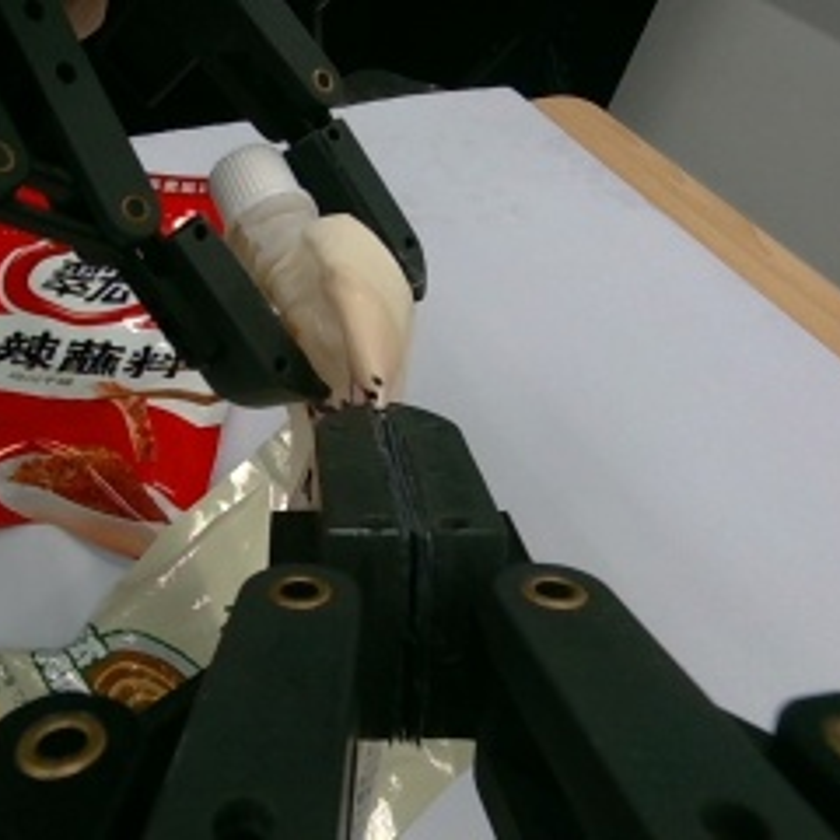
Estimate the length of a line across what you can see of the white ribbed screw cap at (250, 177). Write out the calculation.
True span ≈ 1.7 cm
Edges: (215, 193), (286, 163)
Span in the image = √((286 − 215)² + (193 − 163)²) = 77 px
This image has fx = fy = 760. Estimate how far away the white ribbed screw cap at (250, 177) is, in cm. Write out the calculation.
Depth = focal length × true span ÷ span in the image = 760 × 1.7 ÷ 77 = 16.8 cm
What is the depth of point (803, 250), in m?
1.40
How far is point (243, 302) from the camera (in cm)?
13.0
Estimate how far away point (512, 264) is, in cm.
42.1
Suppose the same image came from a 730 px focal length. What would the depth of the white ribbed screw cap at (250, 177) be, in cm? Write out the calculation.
Depth = focal length × true span ÷ span in the image = 730 × 1.7 ÷ 77 = 16.1 cm
